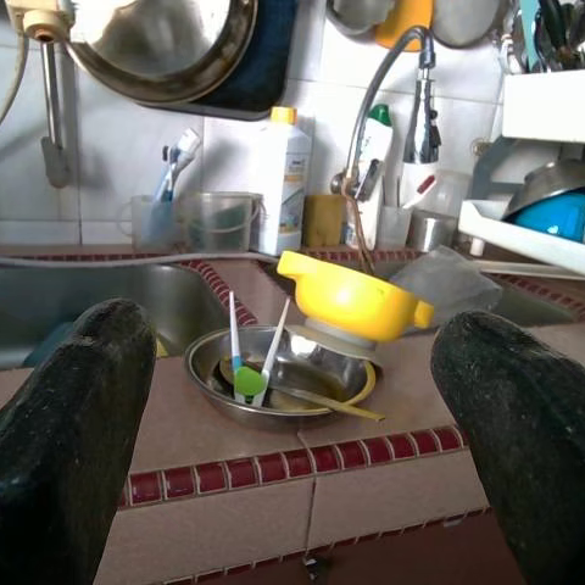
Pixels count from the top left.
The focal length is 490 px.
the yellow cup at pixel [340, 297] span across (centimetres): 4.8
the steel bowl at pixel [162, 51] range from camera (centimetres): 62.7
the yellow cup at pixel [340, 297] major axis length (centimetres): 11.7
